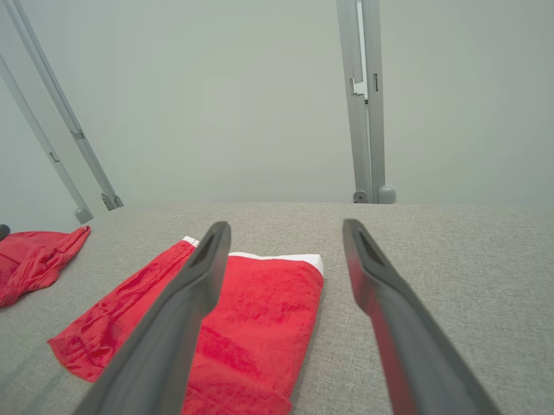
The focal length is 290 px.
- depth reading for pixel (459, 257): 27.4 centimeters
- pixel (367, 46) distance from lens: 56.3 centimeters
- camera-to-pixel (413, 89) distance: 57.0 centimeters
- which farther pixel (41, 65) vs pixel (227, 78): pixel (41, 65)
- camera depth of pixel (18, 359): 28.4 centimeters
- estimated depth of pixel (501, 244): 27.8 centimeters
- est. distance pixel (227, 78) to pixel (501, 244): 65.6 centimeters
